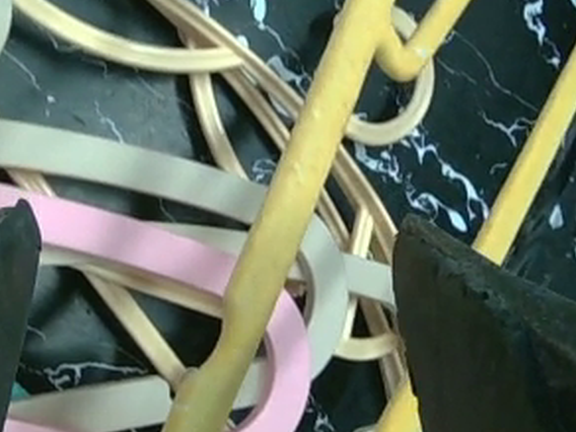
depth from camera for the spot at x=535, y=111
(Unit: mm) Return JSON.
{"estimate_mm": 439}
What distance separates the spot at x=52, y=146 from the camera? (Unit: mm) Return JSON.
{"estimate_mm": 251}
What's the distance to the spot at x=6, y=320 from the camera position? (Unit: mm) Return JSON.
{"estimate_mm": 131}
